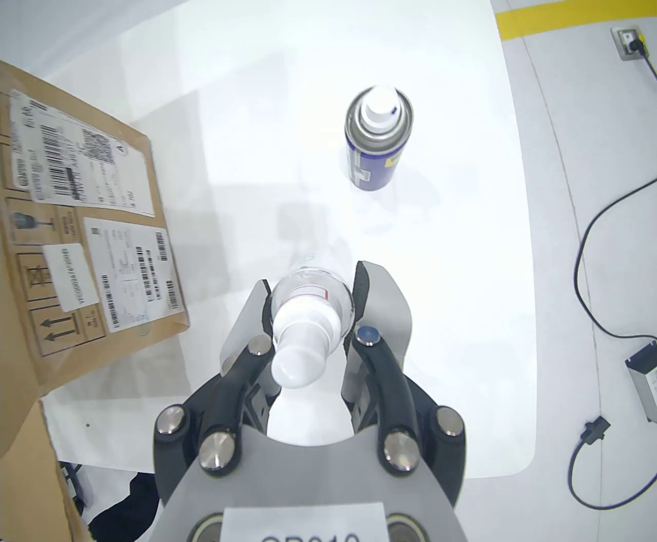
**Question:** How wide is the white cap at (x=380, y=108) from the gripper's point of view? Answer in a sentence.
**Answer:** In reality, the white cap at (x=380, y=108) is 23 millimeters wide.

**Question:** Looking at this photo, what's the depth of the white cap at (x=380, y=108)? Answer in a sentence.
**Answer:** From where the picture was taken, the white cap at (x=380, y=108) is about 138 millimeters away.

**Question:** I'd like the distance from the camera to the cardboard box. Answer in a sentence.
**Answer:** In camera coordinates, the cardboard box has a depth of 193 millimeters.

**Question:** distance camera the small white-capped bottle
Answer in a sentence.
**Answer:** The depth at the small white-capped bottle is 91 millimeters.

